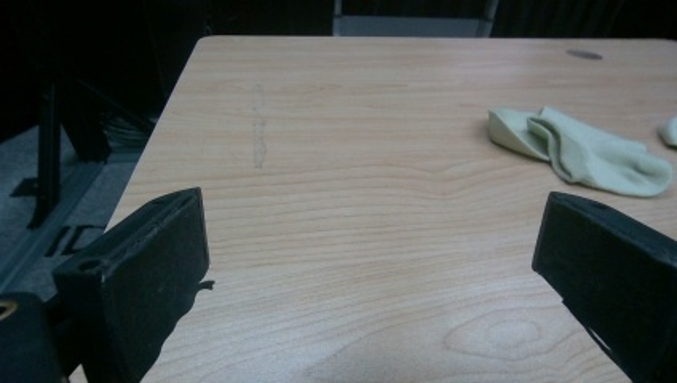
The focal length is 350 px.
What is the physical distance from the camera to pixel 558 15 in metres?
2.074

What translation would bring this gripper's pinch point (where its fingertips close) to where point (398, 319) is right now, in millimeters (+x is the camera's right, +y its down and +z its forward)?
(16, 48, 37)

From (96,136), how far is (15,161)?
307mm

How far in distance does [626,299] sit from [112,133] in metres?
1.523

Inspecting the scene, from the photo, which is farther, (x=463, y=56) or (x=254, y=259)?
(x=463, y=56)

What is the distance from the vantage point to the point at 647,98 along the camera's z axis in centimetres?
37.9

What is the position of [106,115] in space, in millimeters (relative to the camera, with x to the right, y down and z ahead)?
(-845, -277, 1250)

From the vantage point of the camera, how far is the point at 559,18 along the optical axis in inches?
82.13

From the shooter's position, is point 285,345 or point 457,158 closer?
point 285,345

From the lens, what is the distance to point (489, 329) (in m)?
0.149

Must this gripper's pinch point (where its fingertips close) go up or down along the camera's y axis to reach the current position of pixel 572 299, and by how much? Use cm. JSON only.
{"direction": "down", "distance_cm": 1.8}

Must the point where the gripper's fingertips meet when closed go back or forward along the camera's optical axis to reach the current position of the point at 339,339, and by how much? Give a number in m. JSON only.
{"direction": "forward", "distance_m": 0.028}

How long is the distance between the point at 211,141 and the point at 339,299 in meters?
0.166

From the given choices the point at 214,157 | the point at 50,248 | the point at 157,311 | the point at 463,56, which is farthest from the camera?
the point at 50,248

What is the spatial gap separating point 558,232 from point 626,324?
2.3cm

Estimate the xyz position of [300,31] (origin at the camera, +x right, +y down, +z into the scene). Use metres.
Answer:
(-0.172, -0.732, 1.572)

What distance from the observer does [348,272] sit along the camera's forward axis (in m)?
0.170

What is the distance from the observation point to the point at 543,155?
25.7cm

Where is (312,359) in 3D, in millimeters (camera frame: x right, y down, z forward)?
(-10, 65, 135)

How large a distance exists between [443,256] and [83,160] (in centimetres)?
142.4

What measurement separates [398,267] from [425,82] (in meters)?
0.273

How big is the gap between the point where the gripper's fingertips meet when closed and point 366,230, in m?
0.081

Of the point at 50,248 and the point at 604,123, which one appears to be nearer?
the point at 604,123

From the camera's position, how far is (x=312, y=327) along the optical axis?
145mm

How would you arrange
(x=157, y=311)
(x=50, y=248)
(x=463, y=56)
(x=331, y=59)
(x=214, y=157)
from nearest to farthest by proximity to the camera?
(x=157, y=311)
(x=214, y=157)
(x=331, y=59)
(x=463, y=56)
(x=50, y=248)

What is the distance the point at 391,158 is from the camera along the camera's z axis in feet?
0.833

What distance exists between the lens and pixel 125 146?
1.305 m
